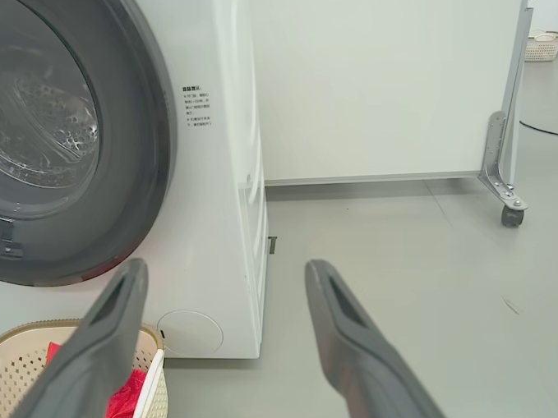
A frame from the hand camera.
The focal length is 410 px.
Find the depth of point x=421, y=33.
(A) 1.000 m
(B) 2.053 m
(A)
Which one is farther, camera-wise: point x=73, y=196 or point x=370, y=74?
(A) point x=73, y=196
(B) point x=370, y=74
(B)
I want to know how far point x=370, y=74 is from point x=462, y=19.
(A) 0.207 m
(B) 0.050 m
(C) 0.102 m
(A)
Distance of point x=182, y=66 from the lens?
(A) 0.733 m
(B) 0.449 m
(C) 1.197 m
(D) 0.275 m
(B)
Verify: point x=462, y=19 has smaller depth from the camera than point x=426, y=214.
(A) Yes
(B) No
(A)
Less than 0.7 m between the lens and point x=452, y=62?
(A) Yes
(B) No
(B)
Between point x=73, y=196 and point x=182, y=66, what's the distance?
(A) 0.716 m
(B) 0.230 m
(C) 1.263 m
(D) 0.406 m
(B)
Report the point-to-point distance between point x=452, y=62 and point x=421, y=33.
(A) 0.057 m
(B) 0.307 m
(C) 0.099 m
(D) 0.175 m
(C)
